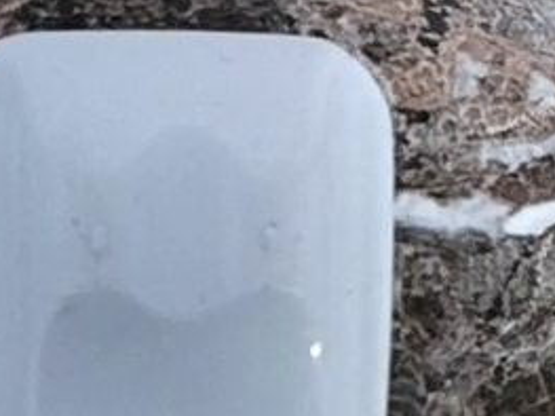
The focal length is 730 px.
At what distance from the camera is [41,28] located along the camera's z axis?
0.085 meters

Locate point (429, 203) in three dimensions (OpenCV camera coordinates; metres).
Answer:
(0.020, -0.001, 0.095)

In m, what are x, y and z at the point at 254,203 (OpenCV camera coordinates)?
(-0.002, 0.000, 0.070)

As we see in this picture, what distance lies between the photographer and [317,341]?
0.233 feet

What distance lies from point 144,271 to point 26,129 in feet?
0.057

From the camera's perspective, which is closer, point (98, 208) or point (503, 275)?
point (98, 208)

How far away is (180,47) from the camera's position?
0.070 metres

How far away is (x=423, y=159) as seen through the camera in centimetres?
9.5

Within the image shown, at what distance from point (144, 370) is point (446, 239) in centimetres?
4.7

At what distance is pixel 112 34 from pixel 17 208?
0.020 meters

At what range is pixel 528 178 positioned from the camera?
9.8 centimetres

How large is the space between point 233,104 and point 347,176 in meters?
0.014

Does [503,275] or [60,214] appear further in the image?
[503,275]

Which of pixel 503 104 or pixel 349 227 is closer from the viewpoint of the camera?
pixel 349 227

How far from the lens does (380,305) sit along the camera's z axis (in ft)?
0.250

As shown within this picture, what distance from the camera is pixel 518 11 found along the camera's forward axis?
0.324 ft

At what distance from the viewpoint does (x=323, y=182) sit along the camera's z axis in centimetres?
7.2

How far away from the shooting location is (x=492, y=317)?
0.318 ft

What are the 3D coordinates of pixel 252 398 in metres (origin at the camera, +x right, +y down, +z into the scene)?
(-0.002, 0.018, 0.069)
